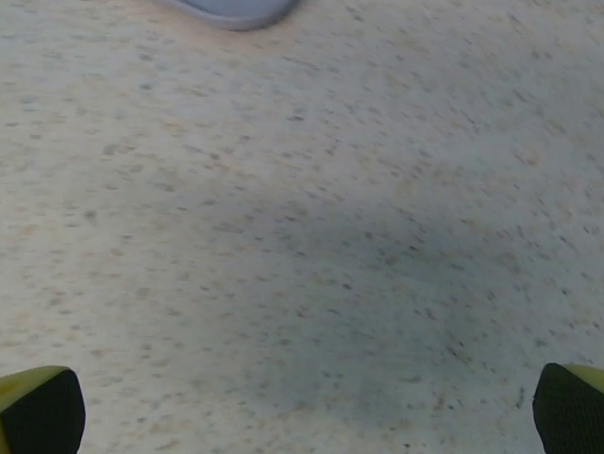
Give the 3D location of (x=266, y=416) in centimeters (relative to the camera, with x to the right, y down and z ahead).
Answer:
(-1.3, 7.1, 17.7)

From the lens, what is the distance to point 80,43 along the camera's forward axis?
228mm

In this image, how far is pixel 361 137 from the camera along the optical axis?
0.218 m

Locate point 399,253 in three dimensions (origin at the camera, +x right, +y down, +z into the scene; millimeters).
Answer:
(42, 11, 200)

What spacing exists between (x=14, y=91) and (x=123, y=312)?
121 millimetres

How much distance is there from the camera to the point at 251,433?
0.573 feet

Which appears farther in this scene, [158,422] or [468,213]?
[468,213]

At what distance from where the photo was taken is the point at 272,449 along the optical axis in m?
0.173

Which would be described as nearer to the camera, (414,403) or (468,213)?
(414,403)

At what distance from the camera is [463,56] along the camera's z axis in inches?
9.31

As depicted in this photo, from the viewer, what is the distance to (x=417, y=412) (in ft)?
0.590

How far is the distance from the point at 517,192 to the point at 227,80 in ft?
0.479

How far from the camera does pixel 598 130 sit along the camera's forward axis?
22.6 cm

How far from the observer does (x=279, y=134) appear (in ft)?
0.710

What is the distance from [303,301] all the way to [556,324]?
0.347 feet

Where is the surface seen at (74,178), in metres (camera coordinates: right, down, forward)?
(-0.100, -0.021, 0.204)

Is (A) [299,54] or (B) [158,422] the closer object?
(B) [158,422]

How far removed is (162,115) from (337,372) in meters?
0.138

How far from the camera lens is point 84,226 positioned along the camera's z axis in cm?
19.7

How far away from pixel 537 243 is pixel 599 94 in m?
0.092

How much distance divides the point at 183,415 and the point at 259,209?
0.087 metres

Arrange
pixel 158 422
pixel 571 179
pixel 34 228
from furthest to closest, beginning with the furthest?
pixel 571 179 > pixel 34 228 > pixel 158 422

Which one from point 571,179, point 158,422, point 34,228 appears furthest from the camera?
point 571,179
